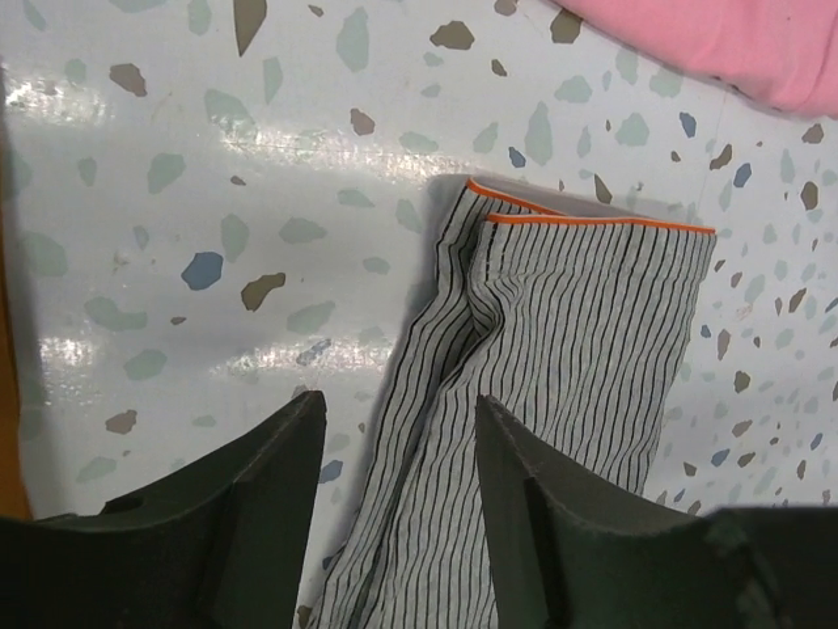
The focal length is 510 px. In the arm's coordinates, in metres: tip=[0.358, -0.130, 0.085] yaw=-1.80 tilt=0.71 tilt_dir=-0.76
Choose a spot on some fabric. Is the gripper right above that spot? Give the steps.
Fabric: at (773, 49)
Going straight down, the gripper lands at: (334, 337)
Error right in the image ≈ 0.226 m
Error up in the image ≈ 0.132 m
Image right, in the arm's axes = (cos(yaw), sin(yaw)) = (cos(-1.80), sin(-1.80)) = (-0.227, -0.974)
Image up, in the arm's axes = (-sin(yaw), cos(yaw)) = (0.974, -0.227)
Move = error right * image right + error up * image up = 0.226 * (-0.227, -0.974) + 0.132 * (0.974, -0.227) = (0.077, -0.250) m
Goal = tip + move = (0.358, -0.130) + (0.077, -0.250) = (0.435, -0.380) m
Length of the move = sqrt(0.077^2 + (-0.250)^2) = 0.262 m
Lined up (within 0.02 m)? 0.262 >= 0.02, so no
